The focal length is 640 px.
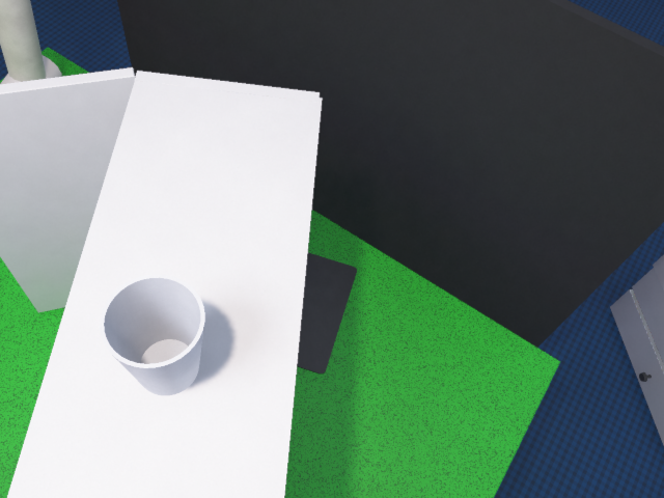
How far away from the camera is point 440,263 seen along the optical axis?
1534 millimetres

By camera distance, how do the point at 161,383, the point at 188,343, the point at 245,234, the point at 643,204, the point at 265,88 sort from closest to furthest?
the point at 161,383 → the point at 188,343 → the point at 245,234 → the point at 265,88 → the point at 643,204

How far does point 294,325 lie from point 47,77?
2.802 feet

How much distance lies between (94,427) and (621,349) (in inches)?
72.67

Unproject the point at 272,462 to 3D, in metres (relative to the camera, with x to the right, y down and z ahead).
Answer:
(-0.048, 0.171, 0.514)

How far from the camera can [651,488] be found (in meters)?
1.780

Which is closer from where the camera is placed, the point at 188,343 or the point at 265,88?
the point at 188,343

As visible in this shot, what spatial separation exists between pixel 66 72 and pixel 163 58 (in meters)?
0.281

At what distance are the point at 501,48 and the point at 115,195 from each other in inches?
26.47

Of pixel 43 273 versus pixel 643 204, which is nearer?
pixel 43 273

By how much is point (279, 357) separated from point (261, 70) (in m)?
0.974

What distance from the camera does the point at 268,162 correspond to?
667 millimetres

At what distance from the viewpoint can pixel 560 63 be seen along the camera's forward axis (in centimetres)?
97.5

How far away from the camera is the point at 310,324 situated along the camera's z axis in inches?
44.24

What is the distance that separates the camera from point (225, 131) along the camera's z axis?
0.683 m

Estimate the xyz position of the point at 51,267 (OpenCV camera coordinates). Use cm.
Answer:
(-42.8, 2.8, 97.6)

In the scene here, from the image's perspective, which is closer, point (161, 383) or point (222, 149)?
point (161, 383)

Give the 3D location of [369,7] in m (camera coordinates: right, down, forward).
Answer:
(0.065, -0.417, 1.107)

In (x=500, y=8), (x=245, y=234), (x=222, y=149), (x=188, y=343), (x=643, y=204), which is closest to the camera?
(x=188, y=343)

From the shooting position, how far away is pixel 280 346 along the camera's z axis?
1.854 feet

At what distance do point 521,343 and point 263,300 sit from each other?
2.310 feet

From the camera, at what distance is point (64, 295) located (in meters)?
1.056

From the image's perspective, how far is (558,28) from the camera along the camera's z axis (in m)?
0.936
